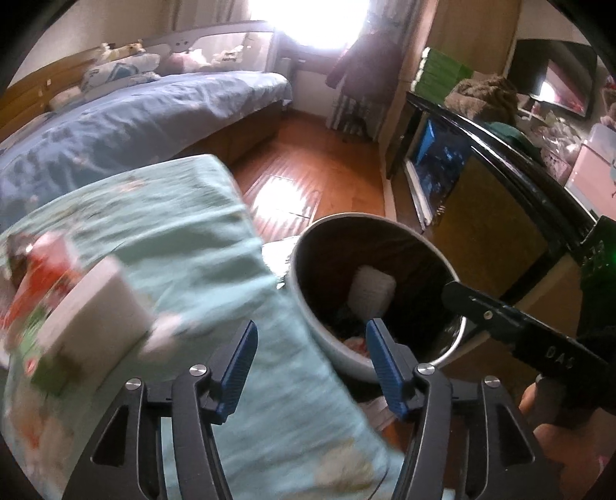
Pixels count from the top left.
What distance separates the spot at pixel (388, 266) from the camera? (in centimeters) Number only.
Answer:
32.2
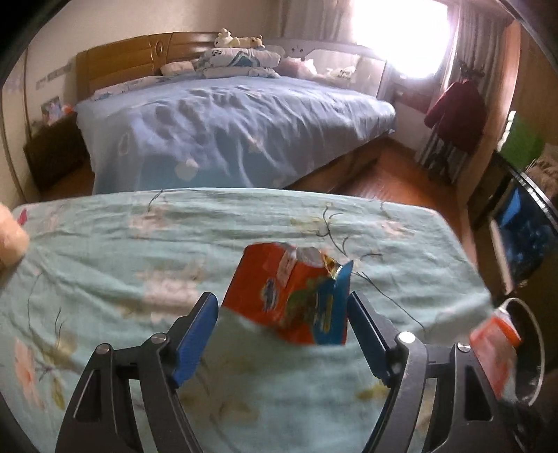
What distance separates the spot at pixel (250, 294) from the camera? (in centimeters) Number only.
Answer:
11.0
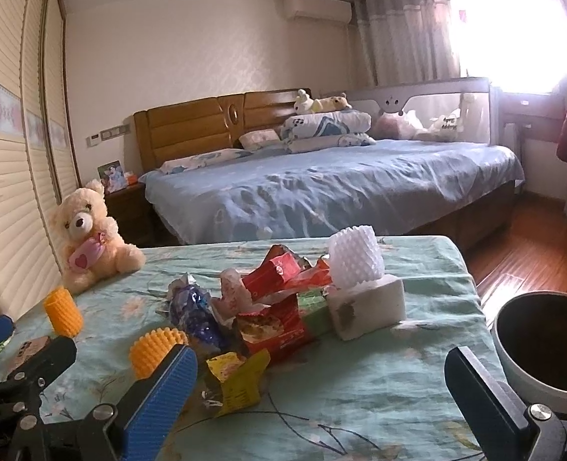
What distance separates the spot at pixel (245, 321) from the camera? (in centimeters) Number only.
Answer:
30.2
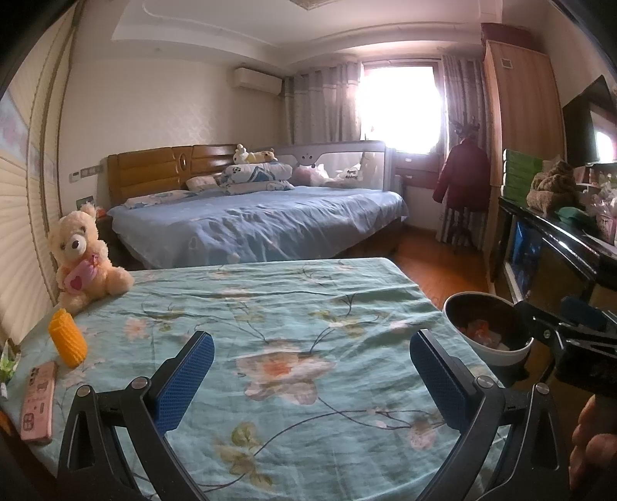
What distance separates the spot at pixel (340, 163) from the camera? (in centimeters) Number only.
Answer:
220.2
